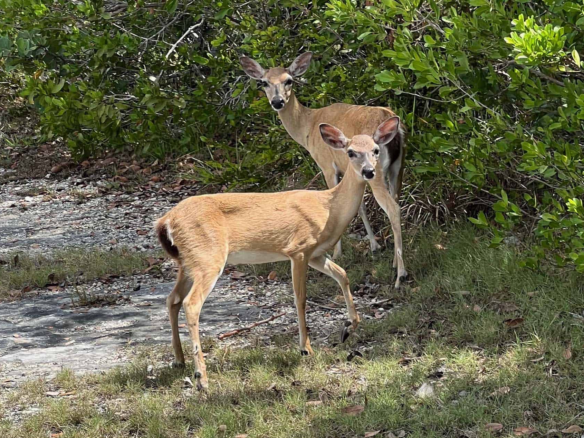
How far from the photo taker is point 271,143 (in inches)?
714

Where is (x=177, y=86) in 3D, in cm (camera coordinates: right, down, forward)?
(-153, -178, 2238)

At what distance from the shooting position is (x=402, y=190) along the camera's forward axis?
50.6 ft

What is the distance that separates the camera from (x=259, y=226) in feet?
36.4

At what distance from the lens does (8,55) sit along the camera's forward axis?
20118mm

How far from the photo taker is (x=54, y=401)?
32.2ft

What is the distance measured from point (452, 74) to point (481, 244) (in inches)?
109

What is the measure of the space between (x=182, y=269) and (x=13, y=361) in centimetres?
138

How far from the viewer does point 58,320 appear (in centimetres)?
1289

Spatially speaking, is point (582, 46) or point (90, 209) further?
point (90, 209)

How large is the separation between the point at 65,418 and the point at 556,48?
3.40m

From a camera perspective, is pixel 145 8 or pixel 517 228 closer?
pixel 517 228

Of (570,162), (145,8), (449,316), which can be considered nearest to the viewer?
(570,162)

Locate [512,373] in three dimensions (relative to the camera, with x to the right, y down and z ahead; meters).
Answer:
(1.29, 0.90, 9.77)

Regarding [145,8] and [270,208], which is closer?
[270,208]

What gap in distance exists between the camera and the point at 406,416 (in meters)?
9.07

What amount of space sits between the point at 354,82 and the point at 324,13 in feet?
5.73

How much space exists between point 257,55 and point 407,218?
292cm

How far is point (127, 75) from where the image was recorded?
21.9 m

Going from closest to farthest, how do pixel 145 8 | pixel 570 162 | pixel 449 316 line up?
pixel 570 162
pixel 449 316
pixel 145 8

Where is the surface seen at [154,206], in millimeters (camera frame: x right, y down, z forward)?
(-1629, -153, 19833)

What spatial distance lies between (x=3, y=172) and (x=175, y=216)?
13.4 meters

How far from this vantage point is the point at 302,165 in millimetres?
17923
